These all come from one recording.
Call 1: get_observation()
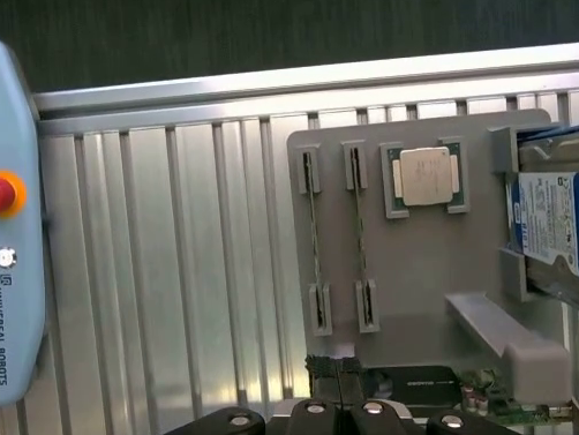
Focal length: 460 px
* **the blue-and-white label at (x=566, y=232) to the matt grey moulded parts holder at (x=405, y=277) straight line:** 13 cm
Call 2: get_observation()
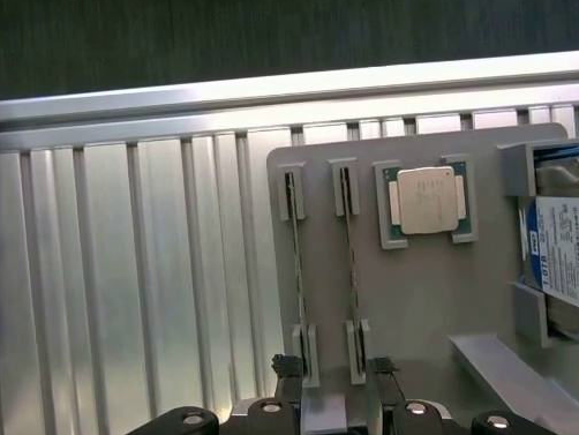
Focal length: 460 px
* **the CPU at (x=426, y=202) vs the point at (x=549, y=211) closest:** the point at (x=549, y=211)
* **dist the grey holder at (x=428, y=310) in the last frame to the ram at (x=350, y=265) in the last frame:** 6 cm
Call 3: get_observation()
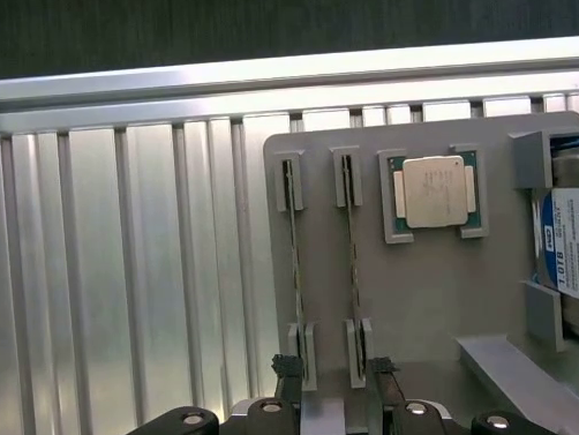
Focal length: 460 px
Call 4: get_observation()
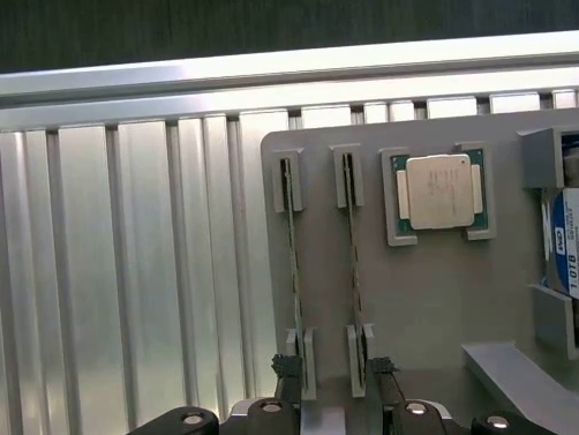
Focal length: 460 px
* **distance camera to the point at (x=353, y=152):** 26 cm
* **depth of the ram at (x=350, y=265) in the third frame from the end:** 31 cm
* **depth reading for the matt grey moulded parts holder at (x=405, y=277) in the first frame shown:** 36 cm
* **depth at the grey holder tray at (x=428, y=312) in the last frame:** 28 cm
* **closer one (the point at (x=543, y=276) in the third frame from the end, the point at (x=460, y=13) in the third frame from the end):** the point at (x=543, y=276) in the third frame from the end
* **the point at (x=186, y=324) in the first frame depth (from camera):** 39 cm
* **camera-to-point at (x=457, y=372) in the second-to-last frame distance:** 29 cm
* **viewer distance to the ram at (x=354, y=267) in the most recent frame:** 28 cm
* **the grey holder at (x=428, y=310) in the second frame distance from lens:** 31 cm
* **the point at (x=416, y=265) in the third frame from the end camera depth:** 31 cm
